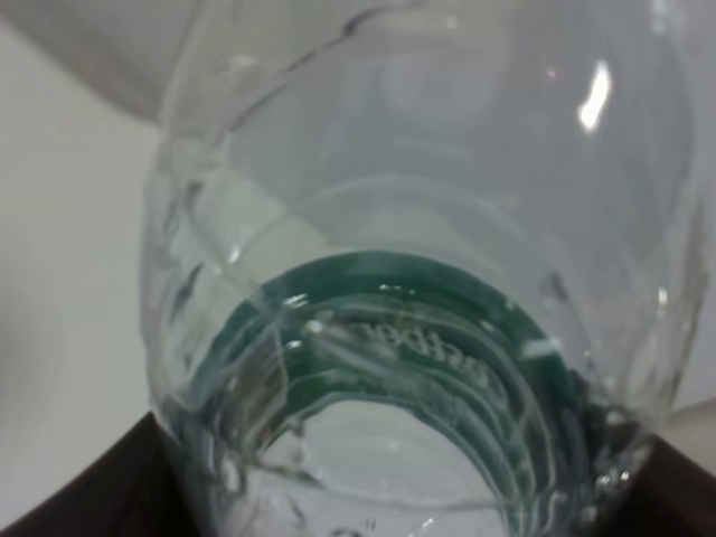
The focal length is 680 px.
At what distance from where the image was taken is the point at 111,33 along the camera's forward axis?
14.23 inches

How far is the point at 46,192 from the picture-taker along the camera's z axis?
12.20 inches

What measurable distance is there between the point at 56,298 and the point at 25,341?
2.4 centimetres

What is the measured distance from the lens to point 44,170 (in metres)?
0.312

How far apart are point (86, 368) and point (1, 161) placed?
9.7 cm

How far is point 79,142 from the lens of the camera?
33.1 cm

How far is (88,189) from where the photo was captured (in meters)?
0.326

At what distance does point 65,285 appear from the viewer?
301mm

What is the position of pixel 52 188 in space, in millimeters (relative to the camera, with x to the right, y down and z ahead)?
(-140, -37, 312)

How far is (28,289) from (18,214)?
0.112 ft

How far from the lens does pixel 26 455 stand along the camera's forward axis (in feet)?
0.874

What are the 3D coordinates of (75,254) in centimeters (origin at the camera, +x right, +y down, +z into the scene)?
(-12.8, -0.7, 30.9)

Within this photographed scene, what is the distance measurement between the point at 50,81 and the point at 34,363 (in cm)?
13.8

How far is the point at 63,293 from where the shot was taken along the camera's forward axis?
0.299m

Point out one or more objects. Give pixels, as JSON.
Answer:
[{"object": "clear bottle", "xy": [414, 279]}]
